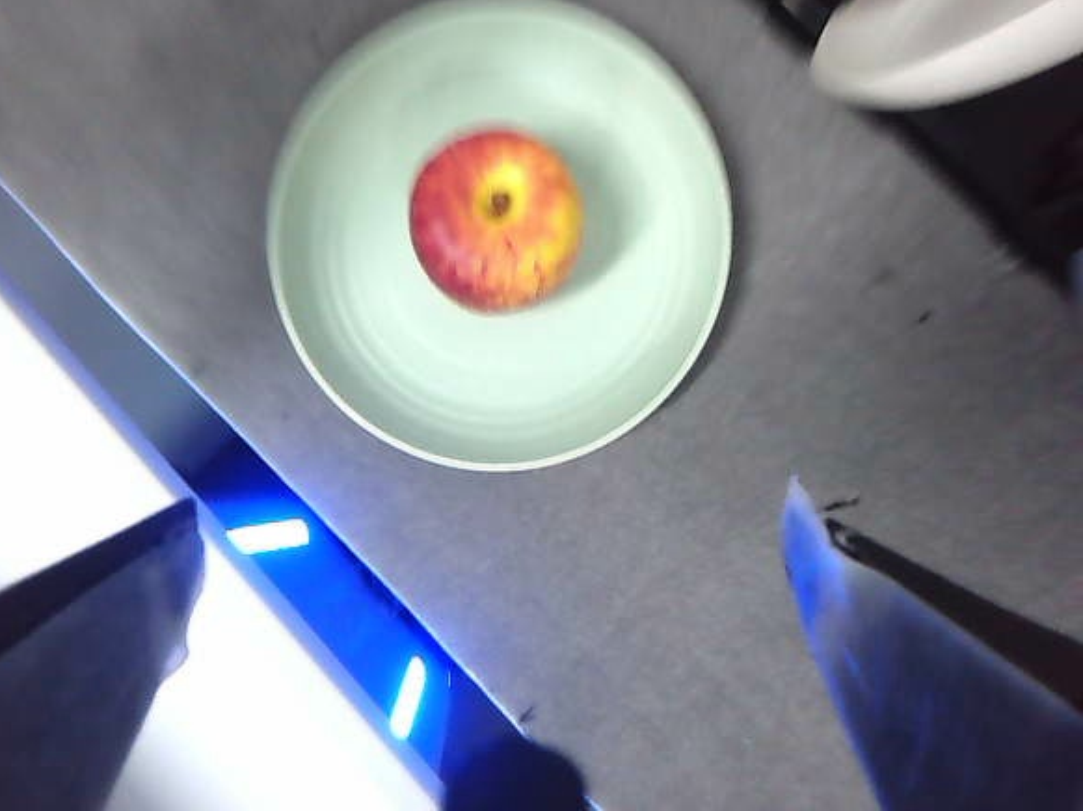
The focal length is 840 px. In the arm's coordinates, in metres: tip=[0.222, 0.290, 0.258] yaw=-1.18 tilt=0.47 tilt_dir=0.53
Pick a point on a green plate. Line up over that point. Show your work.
Green plate: at (531, 387)
Where the gripper would land: (531, 471)
Error right in the picture ≈ -0.001 m
Error up in the picture ≈ 0.037 m
Picture right, in the arm's axes = (cos(yaw), sin(yaw)) = (cos(-1.18), sin(-1.18)) = (0.381, -0.925)
Picture up, in the arm's axes = (-sin(yaw), cos(yaw)) = (0.925, 0.381)
Move = error right × picture right + error up × picture up = -0.001 × (0.381, -0.925) + 0.037 × (0.925, 0.381) = (0.034, 0.015) m
Target = tip + move = (0.222, 0.290) + (0.034, 0.015) = (0.256, 0.305) m
Length of the move = √(0.034² + 0.015²) = 0.037 m
Lined up already (within 0.02 m)? 0.037 ≥ 0.02, so no
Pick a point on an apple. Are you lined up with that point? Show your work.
Apple: at (494, 205)
Where the gripper would land: (531, 471)
Error right in the picture ≈ -0.015 m
Error up in the picture ≈ 0.103 m
Picture right, in the arm's axes = (cos(yaw), sin(yaw)) = (cos(-1.18), sin(-1.18)) = (0.381, -0.925)
Picture up, in the arm's axes = (-sin(yaw), cos(yaw)) = (0.925, 0.381)
Move = error right × picture right + error up × picture up = -0.015 × (0.381, -0.925) + 0.103 × (0.925, 0.381) = (0.090, 0.053) m
Target = tip + move = (0.222, 0.290) + (0.090, 0.053) = (0.312, 0.343) m
Length of the move = √(0.090² + 0.053²) = 0.104 m
Lined up (within 0.02 m)? 0.104 ≥ 0.02, so no
